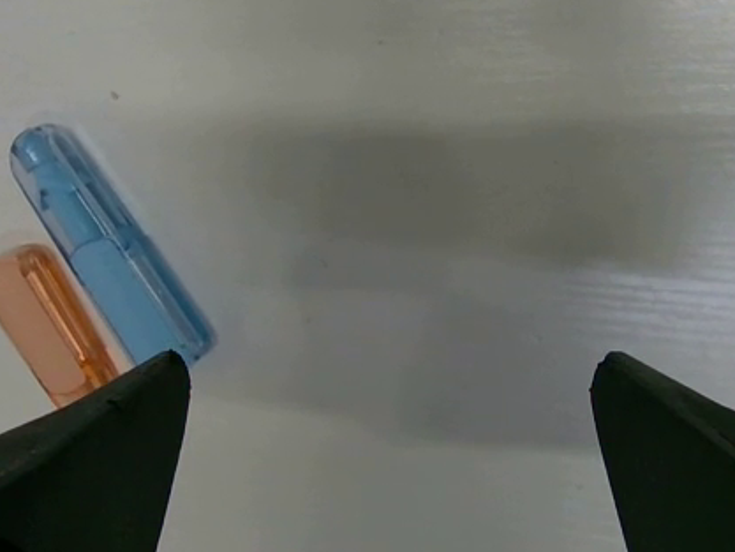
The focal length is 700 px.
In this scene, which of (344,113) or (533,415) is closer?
(344,113)

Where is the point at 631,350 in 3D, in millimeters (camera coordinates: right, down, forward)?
(72, 20, 185)

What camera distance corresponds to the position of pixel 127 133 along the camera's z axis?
0.666 feet

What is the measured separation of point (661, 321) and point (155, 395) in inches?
5.00

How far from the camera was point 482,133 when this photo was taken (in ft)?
0.57

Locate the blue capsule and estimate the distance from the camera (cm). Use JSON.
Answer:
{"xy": [110, 242], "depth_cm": 20.8}

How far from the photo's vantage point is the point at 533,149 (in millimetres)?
171

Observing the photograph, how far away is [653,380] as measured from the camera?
120 mm

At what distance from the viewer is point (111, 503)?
0.11 metres

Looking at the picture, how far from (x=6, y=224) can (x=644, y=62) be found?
0.20 metres

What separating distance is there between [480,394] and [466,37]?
101 mm

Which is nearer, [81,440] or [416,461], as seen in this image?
[81,440]

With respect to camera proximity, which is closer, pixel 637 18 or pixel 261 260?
pixel 637 18

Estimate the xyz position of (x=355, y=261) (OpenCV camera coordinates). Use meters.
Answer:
(-0.003, -0.004, 0.199)

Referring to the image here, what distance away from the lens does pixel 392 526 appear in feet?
0.77

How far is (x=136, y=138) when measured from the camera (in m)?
0.20

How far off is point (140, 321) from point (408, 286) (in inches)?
3.28

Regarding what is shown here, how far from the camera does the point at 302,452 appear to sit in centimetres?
23.3

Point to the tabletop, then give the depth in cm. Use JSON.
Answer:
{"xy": [533, 11], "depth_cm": 15.9}
